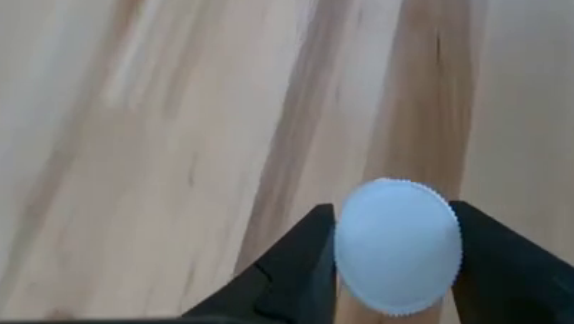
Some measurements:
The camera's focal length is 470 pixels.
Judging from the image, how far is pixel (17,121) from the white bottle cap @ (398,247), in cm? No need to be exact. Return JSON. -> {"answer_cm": 21}
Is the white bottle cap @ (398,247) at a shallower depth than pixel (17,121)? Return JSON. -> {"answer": true}
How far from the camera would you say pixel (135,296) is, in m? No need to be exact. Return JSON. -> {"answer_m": 0.21}
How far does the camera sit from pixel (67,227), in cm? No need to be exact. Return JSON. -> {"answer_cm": 22}
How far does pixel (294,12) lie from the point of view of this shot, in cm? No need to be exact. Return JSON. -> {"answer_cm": 24}
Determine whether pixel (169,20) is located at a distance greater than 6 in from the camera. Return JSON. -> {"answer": true}
